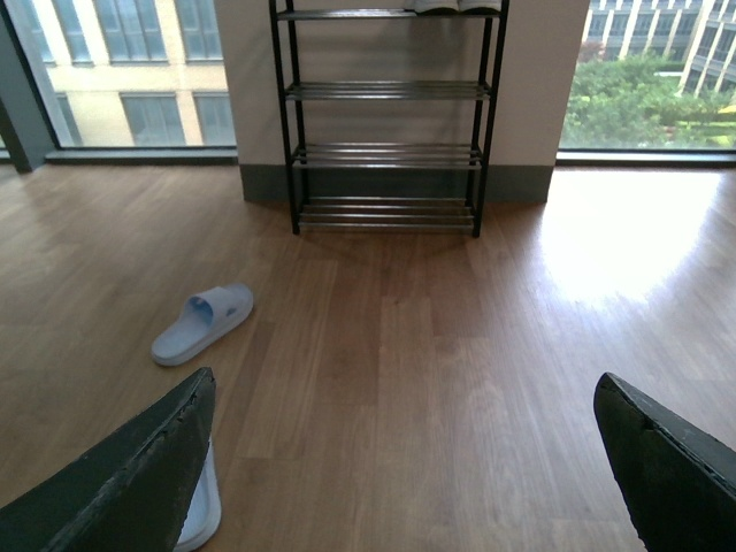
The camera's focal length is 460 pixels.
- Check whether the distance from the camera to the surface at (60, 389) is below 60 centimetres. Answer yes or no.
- no
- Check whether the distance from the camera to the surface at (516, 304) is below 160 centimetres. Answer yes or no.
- yes
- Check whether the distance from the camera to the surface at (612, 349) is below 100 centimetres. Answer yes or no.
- yes
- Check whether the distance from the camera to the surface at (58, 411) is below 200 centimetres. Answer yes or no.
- yes
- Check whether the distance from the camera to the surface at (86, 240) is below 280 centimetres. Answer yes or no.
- yes
